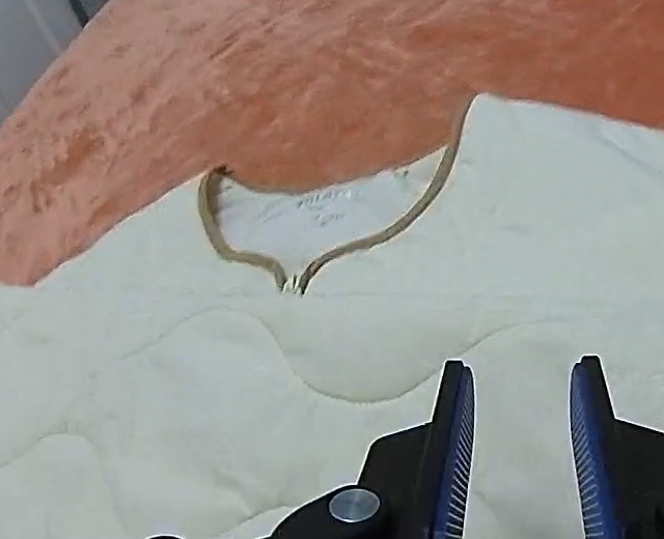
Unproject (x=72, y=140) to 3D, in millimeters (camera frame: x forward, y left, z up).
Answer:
(622, 277, 124)

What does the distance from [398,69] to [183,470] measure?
311mm

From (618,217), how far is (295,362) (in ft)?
0.424

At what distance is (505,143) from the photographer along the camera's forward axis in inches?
10.72

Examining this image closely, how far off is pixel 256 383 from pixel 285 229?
0.120 meters

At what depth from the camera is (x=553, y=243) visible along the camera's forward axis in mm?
223

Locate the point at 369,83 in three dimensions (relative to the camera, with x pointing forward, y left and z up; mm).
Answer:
(435, -23, 128)

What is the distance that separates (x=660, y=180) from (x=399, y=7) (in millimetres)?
350

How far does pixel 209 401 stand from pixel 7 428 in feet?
0.472

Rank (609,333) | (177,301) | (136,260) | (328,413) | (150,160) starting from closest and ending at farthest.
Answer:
(609,333) < (328,413) < (177,301) < (136,260) < (150,160)

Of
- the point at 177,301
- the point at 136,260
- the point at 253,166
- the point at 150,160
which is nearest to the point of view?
the point at 177,301

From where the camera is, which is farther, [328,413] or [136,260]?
[136,260]

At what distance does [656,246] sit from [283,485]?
0.150 m

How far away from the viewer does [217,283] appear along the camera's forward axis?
1.016ft

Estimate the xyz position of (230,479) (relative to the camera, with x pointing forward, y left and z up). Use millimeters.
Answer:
(214, 38, -72)

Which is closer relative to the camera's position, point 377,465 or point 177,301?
point 377,465

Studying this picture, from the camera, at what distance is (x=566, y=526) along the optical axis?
5.86 inches

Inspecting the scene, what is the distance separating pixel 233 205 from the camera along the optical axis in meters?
0.381

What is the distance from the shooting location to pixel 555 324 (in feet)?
0.615

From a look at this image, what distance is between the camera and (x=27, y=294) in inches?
14.69

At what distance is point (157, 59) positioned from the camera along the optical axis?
2.229ft

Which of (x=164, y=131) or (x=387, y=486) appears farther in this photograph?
(x=164, y=131)

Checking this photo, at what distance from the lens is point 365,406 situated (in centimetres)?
20.6
